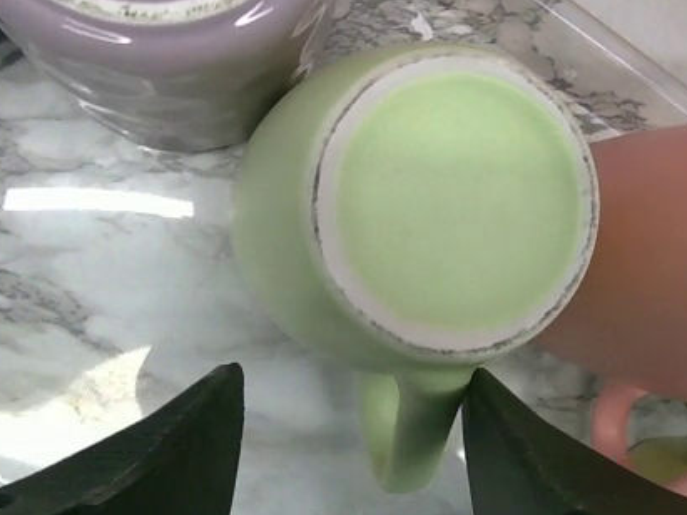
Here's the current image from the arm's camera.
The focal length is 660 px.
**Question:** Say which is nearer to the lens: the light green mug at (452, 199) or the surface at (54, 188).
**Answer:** Looking at the light green mug at (452, 199) and the surface at (54, 188), what sits nearer the lens is the light green mug at (452, 199).

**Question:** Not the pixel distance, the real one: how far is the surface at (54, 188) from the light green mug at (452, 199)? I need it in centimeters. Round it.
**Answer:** A string stretched from the surface at (54, 188) to the light green mug at (452, 199) would measure 14cm.

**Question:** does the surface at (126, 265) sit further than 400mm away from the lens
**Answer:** no

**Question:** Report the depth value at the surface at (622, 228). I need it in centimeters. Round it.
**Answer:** Measured from the camera, the surface at (622, 228) is 16cm away.

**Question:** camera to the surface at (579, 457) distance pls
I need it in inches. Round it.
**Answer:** The camera sees the surface at (579, 457) at a depth of 4in.

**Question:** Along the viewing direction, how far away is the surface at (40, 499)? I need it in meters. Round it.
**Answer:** Relative to the camera, the surface at (40, 499) sits at a depth of 0.08m.

